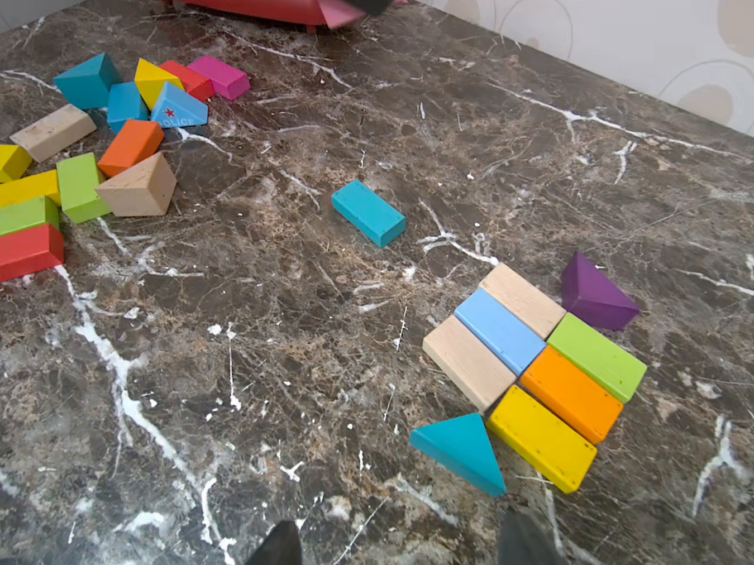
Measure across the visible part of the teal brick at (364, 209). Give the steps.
Actual size ≈ 6.4 cm
Opposite edges: (339, 189), (398, 236)
Size in pixels = √((398 - 339)² + (236 - 189)²) = 75 px
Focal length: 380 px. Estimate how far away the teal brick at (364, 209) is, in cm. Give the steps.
Depth = focal length × actual size / size in pixels = 380 × 6.4 / 75 = 32.4 cm
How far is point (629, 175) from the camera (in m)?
0.36
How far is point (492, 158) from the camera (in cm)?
36.7
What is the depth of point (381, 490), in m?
0.22
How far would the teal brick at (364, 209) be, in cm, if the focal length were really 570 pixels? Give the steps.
Depth = focal length × actual size / size in pixels = 570 × 6.4 / 75 = 48.6 cm
